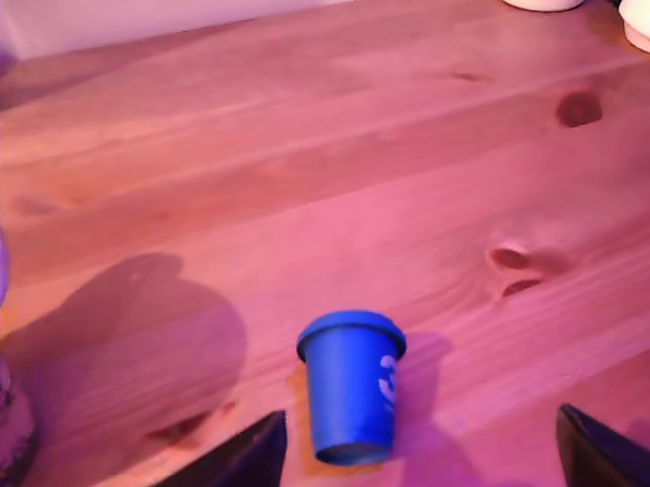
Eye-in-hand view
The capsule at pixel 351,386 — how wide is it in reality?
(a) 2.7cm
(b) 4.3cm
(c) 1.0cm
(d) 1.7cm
a
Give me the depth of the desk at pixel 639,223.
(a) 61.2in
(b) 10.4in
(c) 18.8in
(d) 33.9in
b
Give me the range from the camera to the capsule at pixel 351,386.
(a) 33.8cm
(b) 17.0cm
b
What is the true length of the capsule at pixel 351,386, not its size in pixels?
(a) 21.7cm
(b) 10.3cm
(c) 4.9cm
c
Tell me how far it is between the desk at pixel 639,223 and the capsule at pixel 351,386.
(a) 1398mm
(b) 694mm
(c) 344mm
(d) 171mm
d
